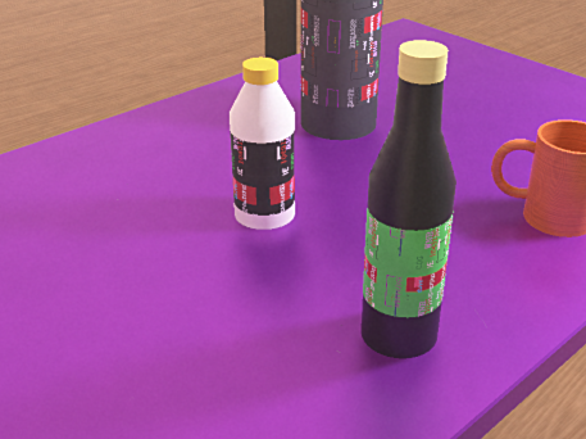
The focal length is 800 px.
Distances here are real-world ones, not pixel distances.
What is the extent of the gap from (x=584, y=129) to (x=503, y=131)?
0.179 m

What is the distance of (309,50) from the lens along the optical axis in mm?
858

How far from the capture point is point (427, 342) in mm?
597

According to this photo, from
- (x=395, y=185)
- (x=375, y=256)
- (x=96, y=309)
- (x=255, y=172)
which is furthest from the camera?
(x=255, y=172)

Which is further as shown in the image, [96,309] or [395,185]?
[96,309]

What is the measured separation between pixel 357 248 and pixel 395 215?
0.189 m

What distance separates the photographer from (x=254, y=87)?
687 mm

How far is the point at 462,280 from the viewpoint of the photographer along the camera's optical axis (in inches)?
26.70

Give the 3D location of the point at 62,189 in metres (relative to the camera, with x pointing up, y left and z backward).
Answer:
(0.030, 0.228, -0.809)

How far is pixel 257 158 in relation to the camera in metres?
0.706

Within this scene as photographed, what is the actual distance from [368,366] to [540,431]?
1.106 metres

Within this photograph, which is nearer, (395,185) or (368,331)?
(395,185)

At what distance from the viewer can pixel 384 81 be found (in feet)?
3.397

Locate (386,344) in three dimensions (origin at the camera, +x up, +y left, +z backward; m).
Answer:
(-0.093, -0.070, -0.594)

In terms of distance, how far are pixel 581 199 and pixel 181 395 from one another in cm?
39.2

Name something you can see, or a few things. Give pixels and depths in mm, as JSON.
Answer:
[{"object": "mug", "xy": [560, 176], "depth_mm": 703}, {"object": "bottle", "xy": [409, 213], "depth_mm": 529}]

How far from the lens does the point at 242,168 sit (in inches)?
28.27

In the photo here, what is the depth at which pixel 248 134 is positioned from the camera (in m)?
0.696
